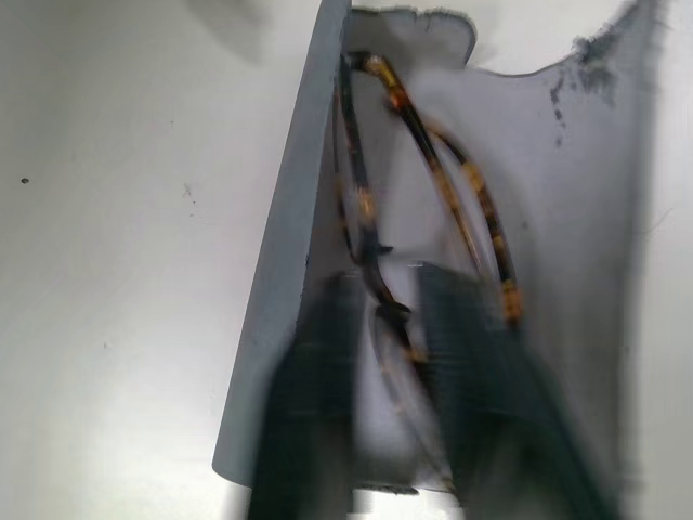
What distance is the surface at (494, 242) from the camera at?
about 139 mm
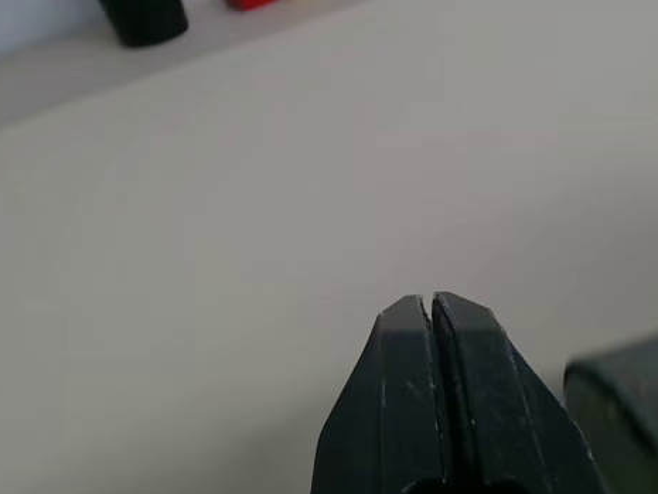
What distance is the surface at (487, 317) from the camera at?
about 79 mm
